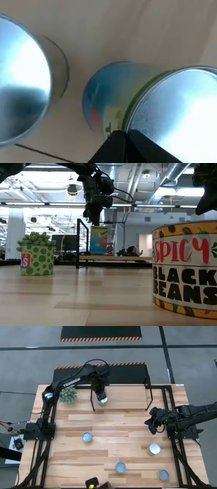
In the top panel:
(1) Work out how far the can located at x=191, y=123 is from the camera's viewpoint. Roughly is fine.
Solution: 128 mm
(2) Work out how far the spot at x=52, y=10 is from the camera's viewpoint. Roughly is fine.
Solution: 256 mm
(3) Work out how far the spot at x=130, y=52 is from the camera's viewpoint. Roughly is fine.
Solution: 264 mm
